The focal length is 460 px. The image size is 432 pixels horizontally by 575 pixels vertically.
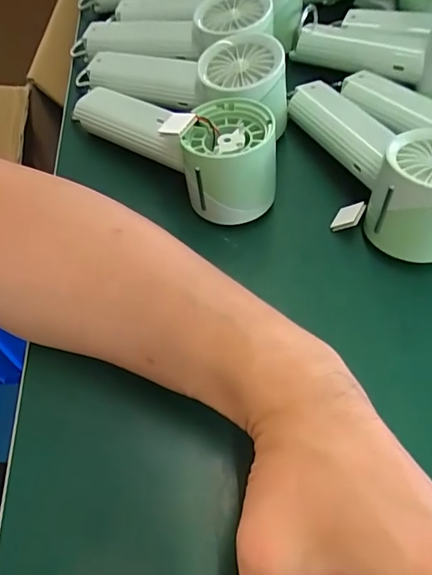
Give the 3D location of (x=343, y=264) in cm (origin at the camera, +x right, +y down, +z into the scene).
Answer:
(9.0, -1.7, 33.9)

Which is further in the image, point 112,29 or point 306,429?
point 112,29

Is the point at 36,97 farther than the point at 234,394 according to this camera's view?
Yes

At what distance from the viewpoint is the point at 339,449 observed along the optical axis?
0.588 ft

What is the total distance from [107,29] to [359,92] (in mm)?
229

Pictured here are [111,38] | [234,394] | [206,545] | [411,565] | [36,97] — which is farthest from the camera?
[36,97]

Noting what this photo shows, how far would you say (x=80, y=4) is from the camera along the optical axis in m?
0.481

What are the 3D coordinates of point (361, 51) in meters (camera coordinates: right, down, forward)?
(0.118, -0.192, 0.387)

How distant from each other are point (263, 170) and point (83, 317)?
14.7cm

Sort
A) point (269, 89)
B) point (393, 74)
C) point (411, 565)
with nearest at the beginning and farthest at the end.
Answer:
point (411, 565) → point (269, 89) → point (393, 74)

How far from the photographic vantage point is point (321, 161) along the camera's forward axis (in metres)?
0.352

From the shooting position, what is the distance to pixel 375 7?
43.2 cm

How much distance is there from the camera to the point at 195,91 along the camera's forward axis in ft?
1.130

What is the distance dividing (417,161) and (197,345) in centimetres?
18.3

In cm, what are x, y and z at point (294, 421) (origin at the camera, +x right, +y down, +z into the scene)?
(3.1, 5.3, 18.7)

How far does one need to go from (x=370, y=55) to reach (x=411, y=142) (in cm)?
13.1

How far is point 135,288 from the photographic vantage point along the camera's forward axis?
0.740 ft

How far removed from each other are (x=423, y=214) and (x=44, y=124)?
38.8 cm

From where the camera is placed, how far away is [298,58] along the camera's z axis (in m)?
0.419

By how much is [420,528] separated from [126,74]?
0.373m

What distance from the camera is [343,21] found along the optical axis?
417 mm

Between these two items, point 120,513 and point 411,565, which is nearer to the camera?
point 411,565

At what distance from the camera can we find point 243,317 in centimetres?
21.2
